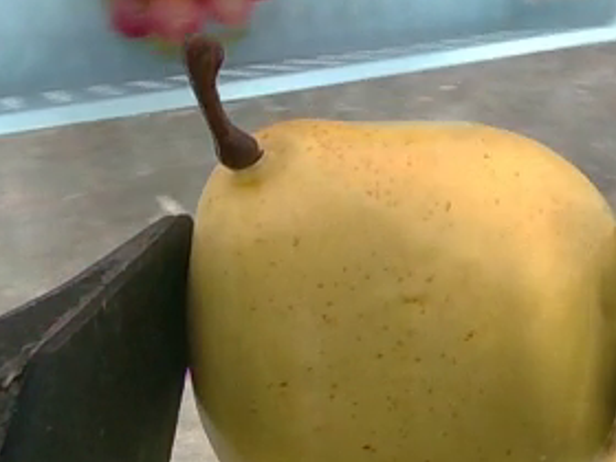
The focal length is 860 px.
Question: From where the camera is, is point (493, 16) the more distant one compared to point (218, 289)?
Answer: Yes.

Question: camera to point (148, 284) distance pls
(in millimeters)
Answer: 124 millimeters.

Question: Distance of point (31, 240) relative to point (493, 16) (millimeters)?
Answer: 221 millimeters.

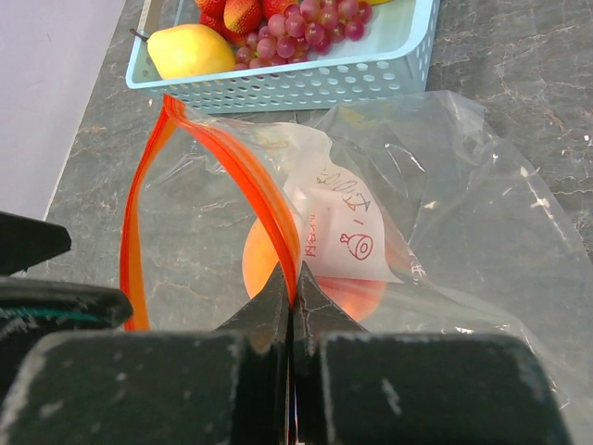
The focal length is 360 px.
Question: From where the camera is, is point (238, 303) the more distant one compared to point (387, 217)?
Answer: Yes.

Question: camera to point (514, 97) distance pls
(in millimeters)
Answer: 268 millimeters.

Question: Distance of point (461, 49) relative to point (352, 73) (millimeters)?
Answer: 106 millimeters.

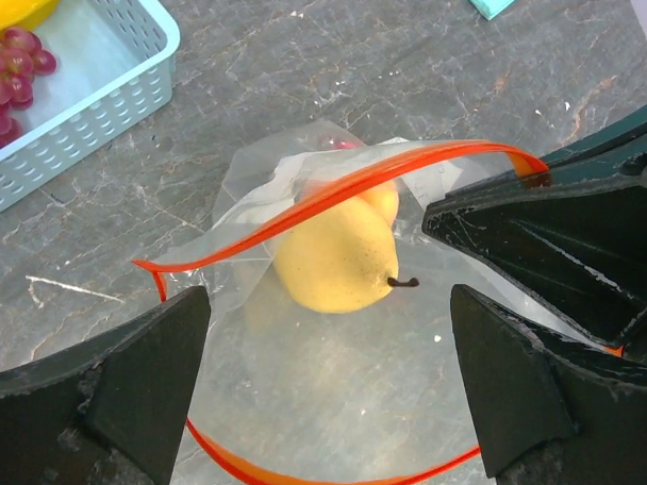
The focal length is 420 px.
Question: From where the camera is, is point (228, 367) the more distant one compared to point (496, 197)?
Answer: Yes.

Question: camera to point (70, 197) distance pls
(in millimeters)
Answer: 322 millimeters.

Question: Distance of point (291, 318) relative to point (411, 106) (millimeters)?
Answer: 243 millimeters.

